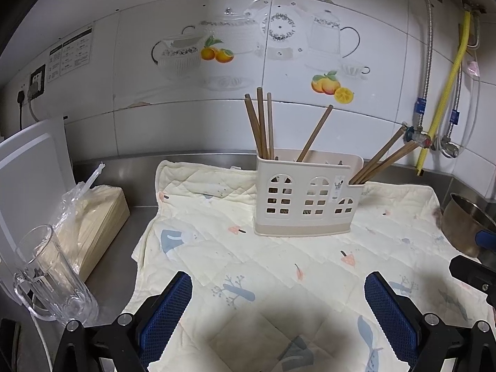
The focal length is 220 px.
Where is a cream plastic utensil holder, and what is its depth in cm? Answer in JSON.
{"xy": [308, 197], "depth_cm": 34.8}
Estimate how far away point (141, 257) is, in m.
0.281
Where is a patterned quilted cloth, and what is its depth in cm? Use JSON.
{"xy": [279, 348], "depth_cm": 20.9}
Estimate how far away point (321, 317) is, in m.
0.251
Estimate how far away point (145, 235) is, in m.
0.305
